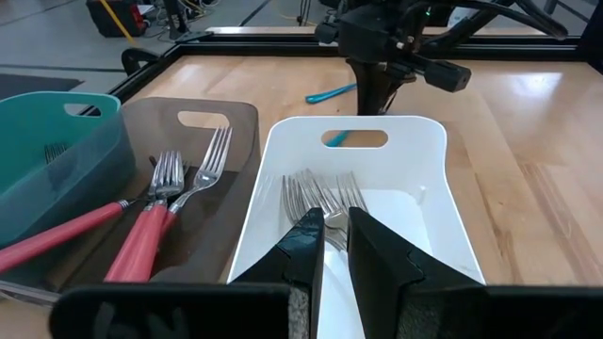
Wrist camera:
1. Of the two sideways gaps around the teal bin @ (51, 191), is the gap to the left border the larger one? Format: JSON
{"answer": "no"}
2. If something struck the fork @ (210, 169) on its right as seen in the photo, would the fork @ (210, 169) move toward the middle or the edge of the frame? Format: JSON
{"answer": "the edge"}
